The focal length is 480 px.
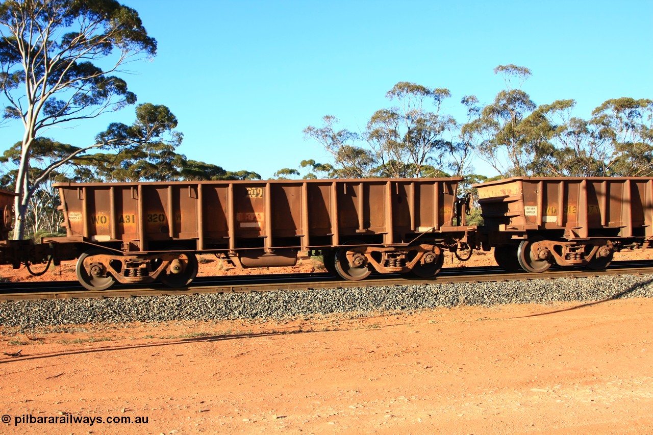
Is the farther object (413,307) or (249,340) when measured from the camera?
(413,307)

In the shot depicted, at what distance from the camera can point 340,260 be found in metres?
11.3

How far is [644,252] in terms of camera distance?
73.7ft

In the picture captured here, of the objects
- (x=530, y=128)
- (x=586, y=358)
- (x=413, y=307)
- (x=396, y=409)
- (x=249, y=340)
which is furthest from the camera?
(x=530, y=128)

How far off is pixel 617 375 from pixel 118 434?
5.33 meters

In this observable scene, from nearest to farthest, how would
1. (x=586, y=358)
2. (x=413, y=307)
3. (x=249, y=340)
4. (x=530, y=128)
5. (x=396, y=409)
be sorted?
(x=396, y=409), (x=586, y=358), (x=249, y=340), (x=413, y=307), (x=530, y=128)

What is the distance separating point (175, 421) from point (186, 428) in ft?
0.62

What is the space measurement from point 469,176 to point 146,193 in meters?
40.4

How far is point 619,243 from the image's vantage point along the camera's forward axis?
42.2 feet

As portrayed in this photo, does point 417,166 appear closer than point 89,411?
No

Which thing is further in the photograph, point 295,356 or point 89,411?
point 295,356

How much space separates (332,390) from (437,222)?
6.81 m

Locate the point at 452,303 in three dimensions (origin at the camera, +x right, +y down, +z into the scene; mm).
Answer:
(2635, 1800, 10109)

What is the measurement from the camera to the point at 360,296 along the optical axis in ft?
32.6

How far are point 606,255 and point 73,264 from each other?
2238cm

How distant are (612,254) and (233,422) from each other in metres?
11.4

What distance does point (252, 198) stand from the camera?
35.7 ft

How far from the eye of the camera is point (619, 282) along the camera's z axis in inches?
436

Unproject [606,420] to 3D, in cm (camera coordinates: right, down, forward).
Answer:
(250, 181, 433)

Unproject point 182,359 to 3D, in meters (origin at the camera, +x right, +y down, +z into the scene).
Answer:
(-1.92, 1.90, 6.49)

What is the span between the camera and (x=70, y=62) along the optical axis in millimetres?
27891

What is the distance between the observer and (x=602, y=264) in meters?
12.4

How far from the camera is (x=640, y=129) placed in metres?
40.0
